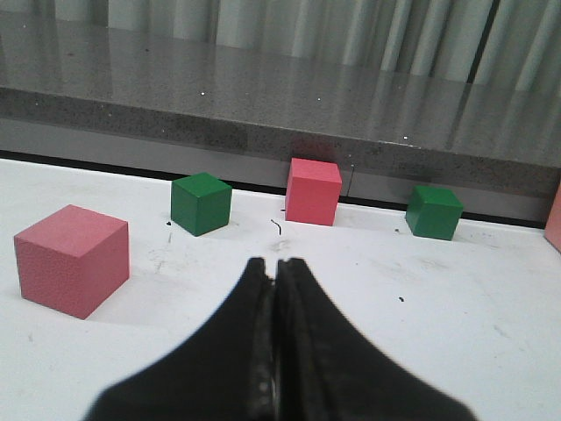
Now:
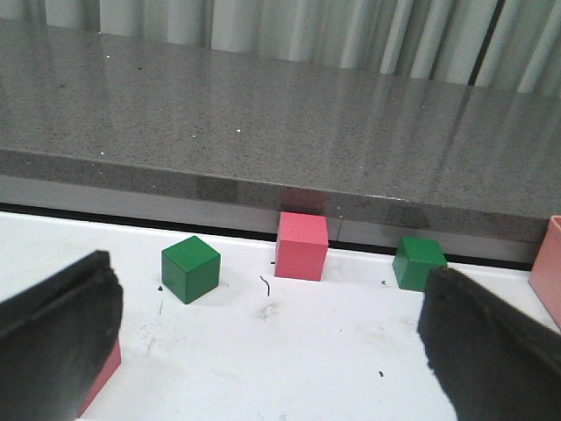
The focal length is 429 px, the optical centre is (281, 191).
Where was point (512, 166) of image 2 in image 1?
[519, 133]
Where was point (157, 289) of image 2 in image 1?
[165, 224]
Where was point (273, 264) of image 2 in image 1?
[283, 211]
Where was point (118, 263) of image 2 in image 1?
[125, 202]
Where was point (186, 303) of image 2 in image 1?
[196, 235]
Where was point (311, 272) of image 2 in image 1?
[323, 216]
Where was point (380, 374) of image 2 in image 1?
[401, 299]
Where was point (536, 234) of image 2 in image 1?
[549, 185]
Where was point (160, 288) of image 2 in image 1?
[169, 223]
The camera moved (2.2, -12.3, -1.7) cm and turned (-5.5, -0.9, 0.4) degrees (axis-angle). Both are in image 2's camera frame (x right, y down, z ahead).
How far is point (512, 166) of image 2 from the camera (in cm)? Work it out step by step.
Match in image 1: (519, 133)
Lens distortion: small
Corrected for the turn = (519, 133) rotated by (5.5, 0.9, -0.4) degrees = (532, 88)
Shift in y = 88 − 166 = -78 px
Pixels from centre = 88 − 191 = -103 px
Depth = (focal length × move down − pixels from centre × move ahead) ÷ shift = (429 × (-12.3) − (-103) × (-1.7)) ÷ (-78) = (-5276.7 − 175.1) ÷ (-78) = -5451.8 ÷ (-78) = 69.9 cm
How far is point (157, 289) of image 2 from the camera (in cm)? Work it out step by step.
Match in image 1: (165, 224)
Lens distortion: small
Corrected for the turn = (165, 224) rotated by (5.5, 0.9, -0.4) degrees = (173, 183)
Shift in y = 183 − 289 = -106 px
Pixels from centre = 183 − 191 = -8 px
Depth = (focal length × move down − pixels from centre × move ahead) ÷ shift = (429 × (-12.3) − (-8) × (-1.7)) ÷ (-106) = (-5276.7 − 13.6) ÷ (-106) = -5290.3 ÷ (-106) = 49.9 cm
